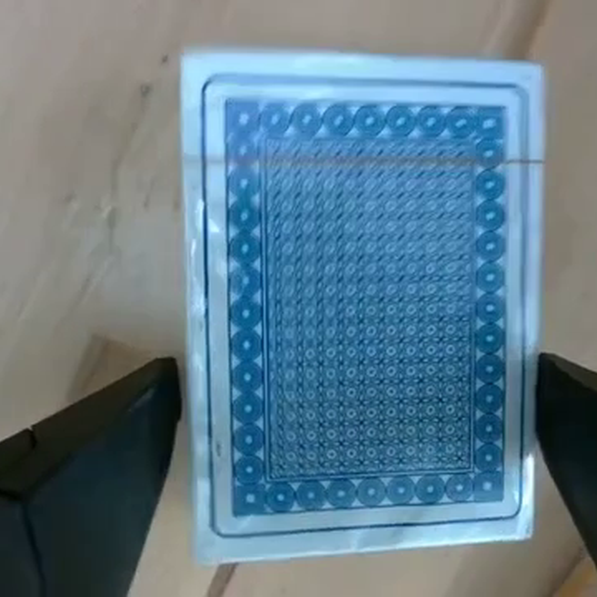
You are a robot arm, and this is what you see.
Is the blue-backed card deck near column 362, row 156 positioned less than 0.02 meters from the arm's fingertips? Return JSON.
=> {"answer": false}
